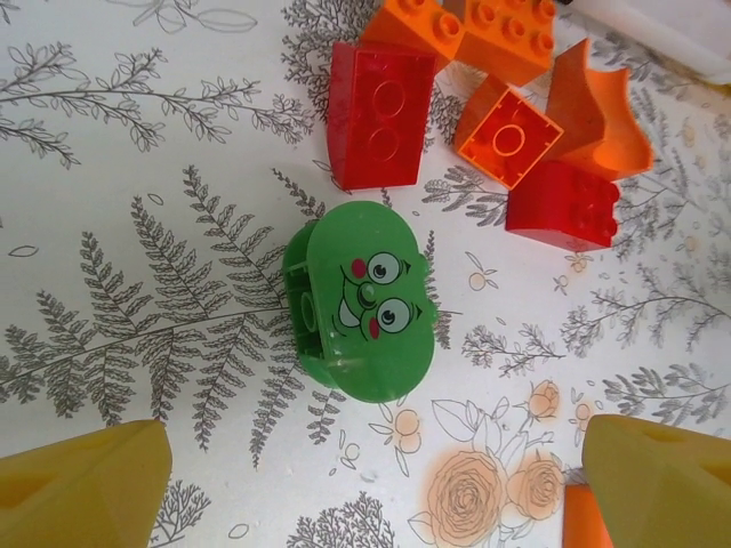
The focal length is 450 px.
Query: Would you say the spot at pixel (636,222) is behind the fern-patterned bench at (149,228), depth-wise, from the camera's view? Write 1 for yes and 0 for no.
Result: 1
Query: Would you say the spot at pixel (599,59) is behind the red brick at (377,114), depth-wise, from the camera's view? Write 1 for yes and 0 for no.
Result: 1
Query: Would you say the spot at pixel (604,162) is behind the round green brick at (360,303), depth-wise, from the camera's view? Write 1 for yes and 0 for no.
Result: 1
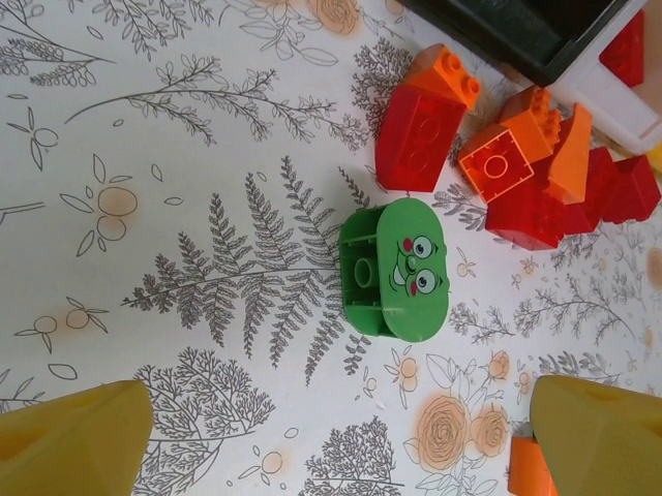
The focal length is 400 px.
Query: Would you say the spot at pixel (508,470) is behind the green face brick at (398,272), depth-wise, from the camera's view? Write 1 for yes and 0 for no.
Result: 1
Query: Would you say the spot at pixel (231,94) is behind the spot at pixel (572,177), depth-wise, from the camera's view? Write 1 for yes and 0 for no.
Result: 0
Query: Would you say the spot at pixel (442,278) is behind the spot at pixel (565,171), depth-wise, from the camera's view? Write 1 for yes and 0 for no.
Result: 0
